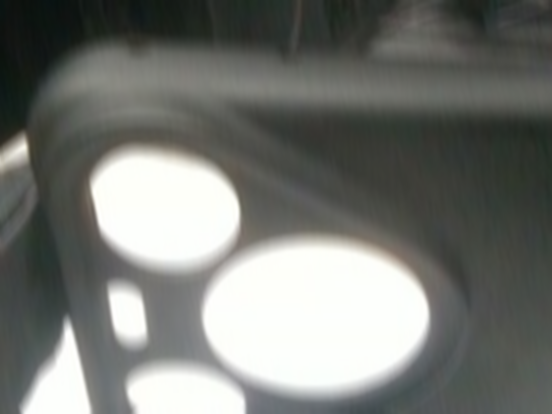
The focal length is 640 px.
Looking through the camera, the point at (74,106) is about 7.1 centimeters away.
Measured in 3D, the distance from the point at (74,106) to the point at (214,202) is 1.9 centimeters.
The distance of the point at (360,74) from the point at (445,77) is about 1.0 centimeters.
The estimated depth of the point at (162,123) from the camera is 7.0 centimeters.
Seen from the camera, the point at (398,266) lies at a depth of 7.9 centimeters.
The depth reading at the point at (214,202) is 7.5 centimeters.
